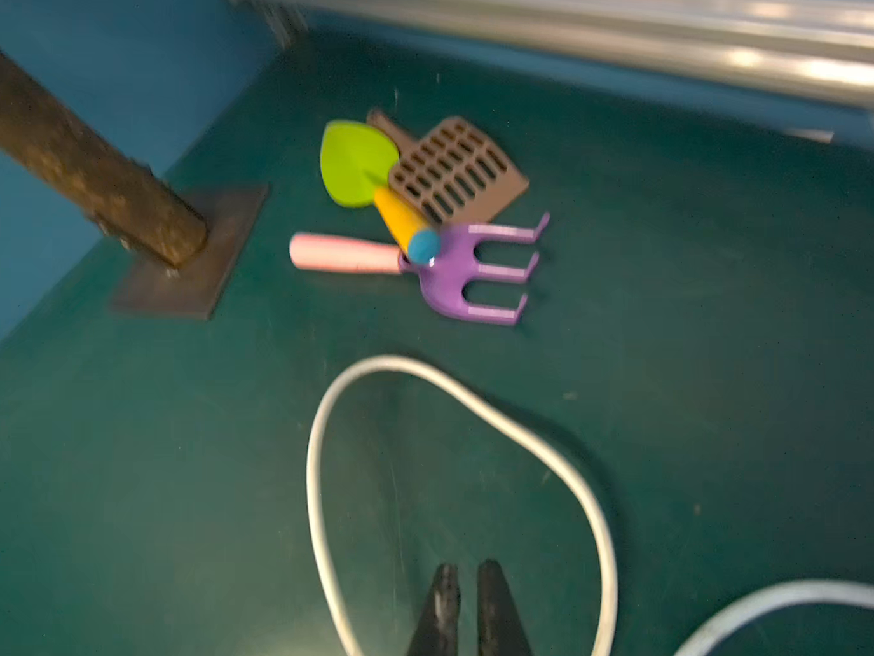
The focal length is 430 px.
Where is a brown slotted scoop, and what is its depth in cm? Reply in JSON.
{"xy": [456, 177], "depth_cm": 34.5}
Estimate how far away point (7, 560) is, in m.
0.339
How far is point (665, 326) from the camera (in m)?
0.259
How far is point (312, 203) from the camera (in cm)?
41.4
